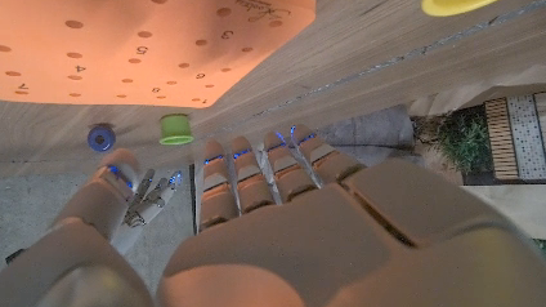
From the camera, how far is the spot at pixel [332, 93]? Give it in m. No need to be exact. 0.43
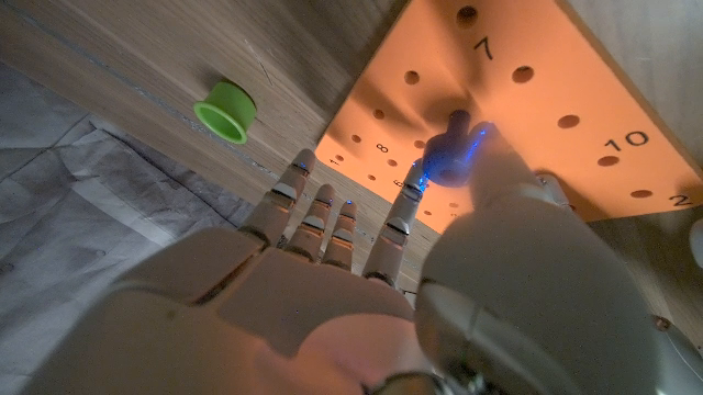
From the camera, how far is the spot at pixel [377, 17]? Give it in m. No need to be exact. 0.13
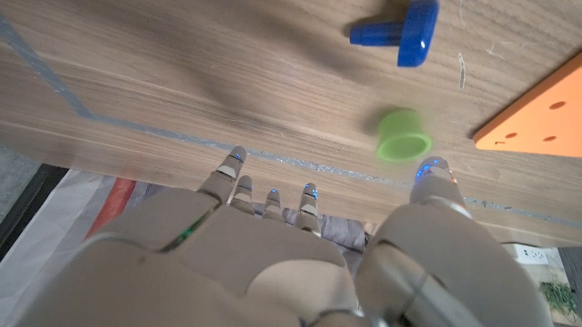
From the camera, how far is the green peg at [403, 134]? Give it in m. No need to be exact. 0.19
